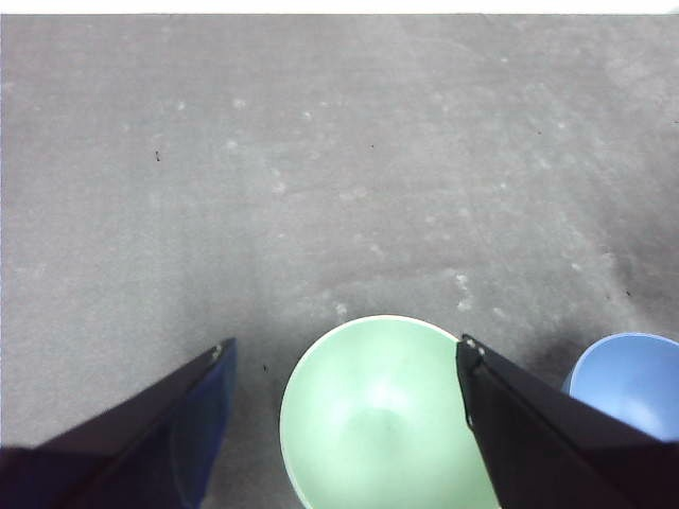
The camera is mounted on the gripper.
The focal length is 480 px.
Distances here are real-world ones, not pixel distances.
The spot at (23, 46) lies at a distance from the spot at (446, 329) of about 61 cm.
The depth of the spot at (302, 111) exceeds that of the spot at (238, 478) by 25 cm.
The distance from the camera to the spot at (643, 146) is 64 cm.
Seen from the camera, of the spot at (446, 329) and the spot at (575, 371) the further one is the spot at (446, 329).
